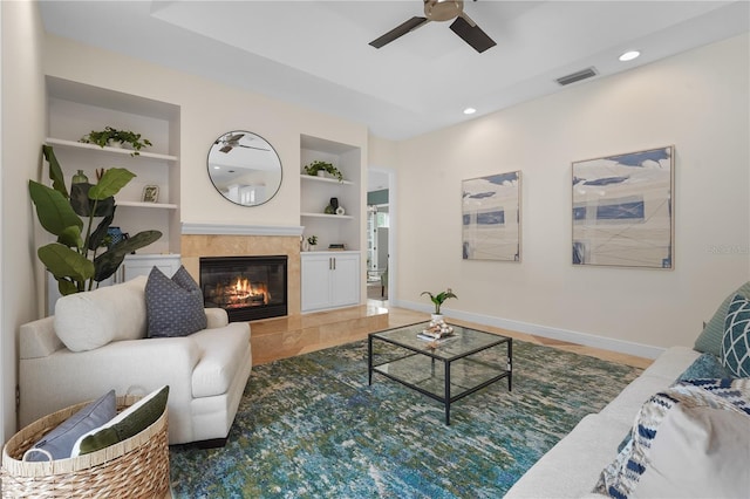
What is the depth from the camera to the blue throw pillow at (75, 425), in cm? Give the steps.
Edge pixels: (23, 460), (115, 391)
Actual size across the view ≈ 43.0 cm
Size in the image = sqrt((115 - 23)^2 + (460 - 391)^2) = 115 px
Focal length ≈ 350 px
Depth = focal length * actual size / size in the image = 350 * 43.0 / 115 = 130.9 cm
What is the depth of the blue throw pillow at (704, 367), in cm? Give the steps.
Edge pixels: (676, 380), (732, 377)
Actual size across the view ≈ 23.1 cm
Size in the image = sqrt((732 - 676)^2 + (380 - 377)^2) = 56 px
Depth = focal length * actual size / size in the image = 350 * 23.1 / 56 = 144.4 cm
